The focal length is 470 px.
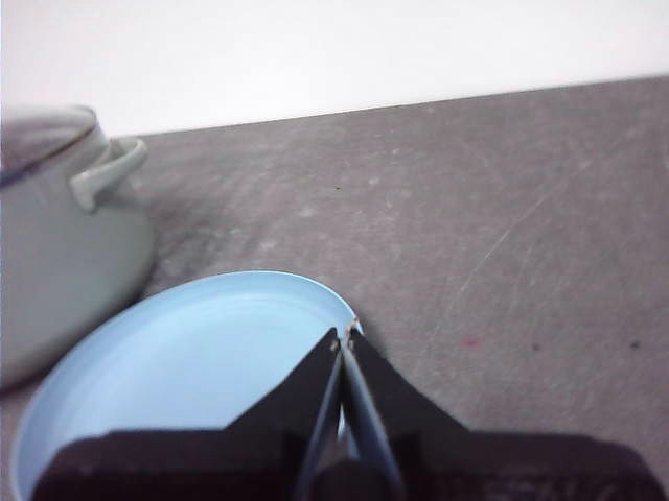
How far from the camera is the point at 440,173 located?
0.50 meters

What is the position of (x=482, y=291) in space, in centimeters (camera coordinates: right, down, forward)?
(9.7, 3.0, 32.9)

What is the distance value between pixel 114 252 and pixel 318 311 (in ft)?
0.52

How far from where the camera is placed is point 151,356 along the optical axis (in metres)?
0.33

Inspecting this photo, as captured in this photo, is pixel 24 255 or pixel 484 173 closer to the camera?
pixel 24 255

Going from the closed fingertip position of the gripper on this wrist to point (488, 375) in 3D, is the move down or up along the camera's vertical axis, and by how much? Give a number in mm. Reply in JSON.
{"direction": "down", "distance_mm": 46}

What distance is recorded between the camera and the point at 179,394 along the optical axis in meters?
0.29

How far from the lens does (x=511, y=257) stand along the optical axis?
35.6 centimetres

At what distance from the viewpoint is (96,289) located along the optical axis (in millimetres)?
335

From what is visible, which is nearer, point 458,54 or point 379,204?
point 379,204

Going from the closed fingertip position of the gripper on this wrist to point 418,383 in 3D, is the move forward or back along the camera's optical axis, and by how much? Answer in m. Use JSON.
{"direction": "forward", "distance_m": 0.139}

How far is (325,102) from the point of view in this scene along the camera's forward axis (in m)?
0.76

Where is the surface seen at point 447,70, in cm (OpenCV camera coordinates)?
(15.3, -26.2, 69.1)

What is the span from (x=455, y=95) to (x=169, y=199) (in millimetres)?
438

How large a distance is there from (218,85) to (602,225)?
2.040 ft

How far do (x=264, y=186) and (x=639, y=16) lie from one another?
1.731 feet

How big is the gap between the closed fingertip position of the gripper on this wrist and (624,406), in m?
0.18

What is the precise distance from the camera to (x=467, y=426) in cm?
24.4

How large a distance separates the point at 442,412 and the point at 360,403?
0.057ft

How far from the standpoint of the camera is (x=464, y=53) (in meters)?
0.67

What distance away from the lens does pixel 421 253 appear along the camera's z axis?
1.256 ft

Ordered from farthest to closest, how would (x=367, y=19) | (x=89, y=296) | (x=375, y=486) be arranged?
(x=367, y=19), (x=89, y=296), (x=375, y=486)

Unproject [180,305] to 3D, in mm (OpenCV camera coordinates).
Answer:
(-122, 42, 354)

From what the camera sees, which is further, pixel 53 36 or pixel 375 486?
pixel 53 36

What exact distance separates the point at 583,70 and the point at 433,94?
206 millimetres

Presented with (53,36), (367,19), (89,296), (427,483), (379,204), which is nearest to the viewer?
(427,483)

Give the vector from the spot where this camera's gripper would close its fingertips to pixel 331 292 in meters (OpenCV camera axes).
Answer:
(-0.007, 0.004, 0.185)
